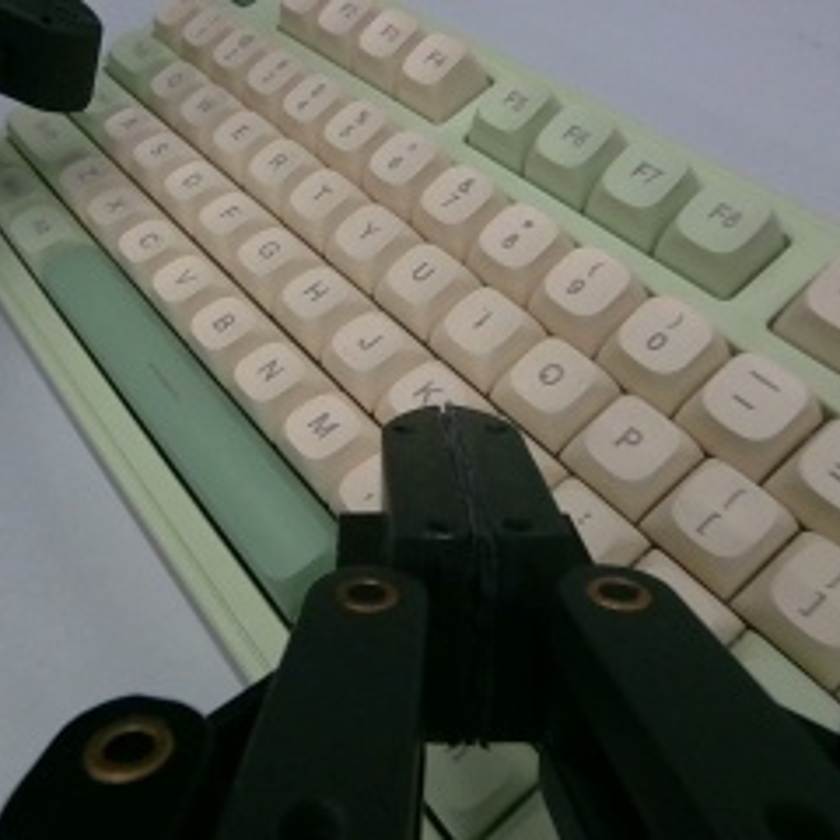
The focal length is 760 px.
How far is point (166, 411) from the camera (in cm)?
16.0
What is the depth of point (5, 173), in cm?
21.9
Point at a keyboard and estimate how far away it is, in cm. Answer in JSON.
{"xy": [337, 229], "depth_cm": 17.5}
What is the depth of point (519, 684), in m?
0.07
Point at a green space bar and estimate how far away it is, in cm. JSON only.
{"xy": [278, 526], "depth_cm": 14.1}
